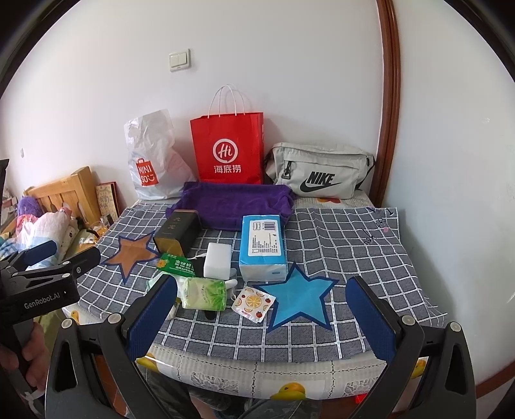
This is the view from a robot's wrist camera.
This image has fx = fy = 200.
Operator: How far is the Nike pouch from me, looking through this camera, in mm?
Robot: 619
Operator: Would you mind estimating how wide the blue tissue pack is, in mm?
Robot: 88
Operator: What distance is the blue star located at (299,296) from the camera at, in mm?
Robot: 353
